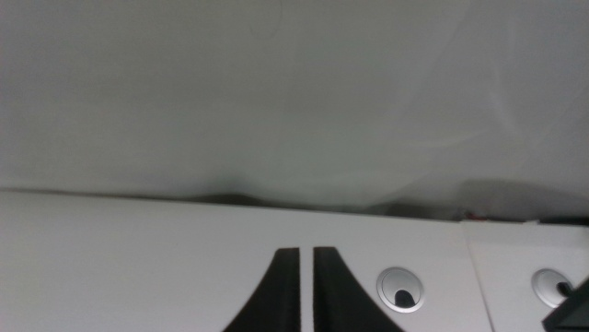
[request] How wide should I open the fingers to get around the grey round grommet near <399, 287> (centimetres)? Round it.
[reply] 6cm
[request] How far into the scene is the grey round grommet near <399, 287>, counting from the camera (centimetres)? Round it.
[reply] 49cm
